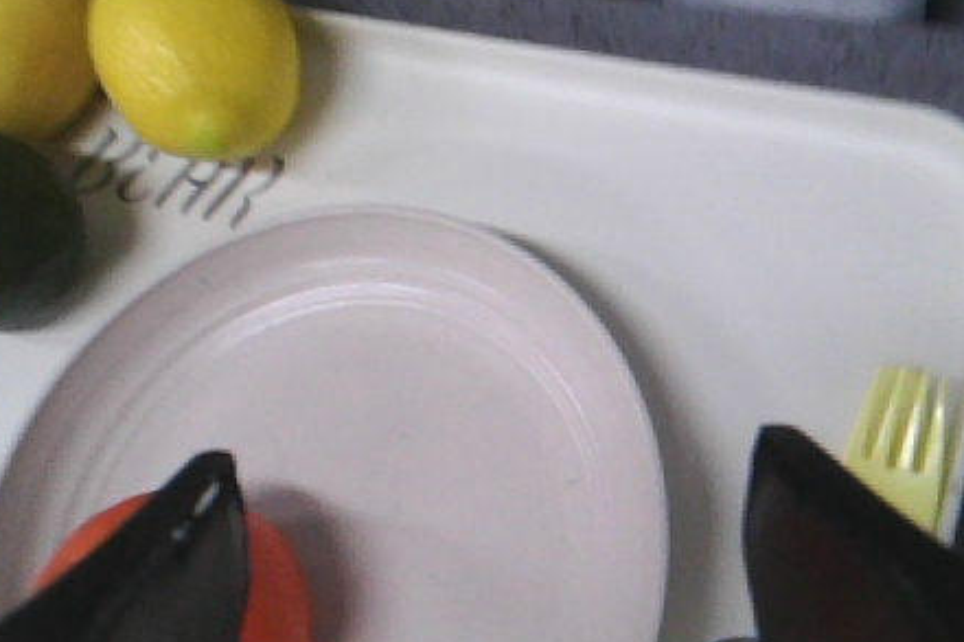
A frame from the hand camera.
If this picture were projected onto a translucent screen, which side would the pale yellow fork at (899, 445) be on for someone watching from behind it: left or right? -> left
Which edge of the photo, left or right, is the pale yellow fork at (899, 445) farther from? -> left
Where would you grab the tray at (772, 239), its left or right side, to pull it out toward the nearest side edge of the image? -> right
